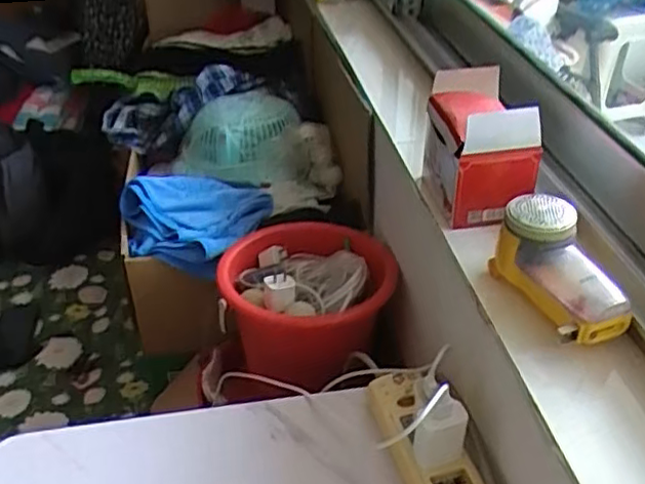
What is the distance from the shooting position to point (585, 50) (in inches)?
87.33

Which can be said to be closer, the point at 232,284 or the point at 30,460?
the point at 30,460

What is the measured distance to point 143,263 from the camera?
893mm

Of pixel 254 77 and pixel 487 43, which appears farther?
pixel 254 77

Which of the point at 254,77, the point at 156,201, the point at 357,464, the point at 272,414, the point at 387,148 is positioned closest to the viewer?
the point at 357,464

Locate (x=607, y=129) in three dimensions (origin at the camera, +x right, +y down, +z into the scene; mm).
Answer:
(268, -106, 625)

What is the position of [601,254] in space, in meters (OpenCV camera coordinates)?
(0.227, 0.010, 0.541)

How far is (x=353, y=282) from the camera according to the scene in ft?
2.538

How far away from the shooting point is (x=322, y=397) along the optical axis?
25.91 inches

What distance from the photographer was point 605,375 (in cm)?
52.6

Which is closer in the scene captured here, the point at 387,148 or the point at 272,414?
the point at 272,414

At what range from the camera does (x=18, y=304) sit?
1.296 meters

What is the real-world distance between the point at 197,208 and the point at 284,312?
0.290 m

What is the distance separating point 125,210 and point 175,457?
468 millimetres

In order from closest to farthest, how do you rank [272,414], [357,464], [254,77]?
[357,464], [272,414], [254,77]

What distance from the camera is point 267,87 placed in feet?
4.233

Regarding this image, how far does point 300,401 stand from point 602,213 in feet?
1.170

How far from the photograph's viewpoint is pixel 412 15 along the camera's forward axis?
1.028 m

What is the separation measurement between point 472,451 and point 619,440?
0.130 meters

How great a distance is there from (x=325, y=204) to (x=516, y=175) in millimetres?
456

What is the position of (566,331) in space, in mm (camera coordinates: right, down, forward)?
(178, 65, 485)

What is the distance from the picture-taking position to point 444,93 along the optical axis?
674mm

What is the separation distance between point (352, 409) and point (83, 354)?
0.669 m
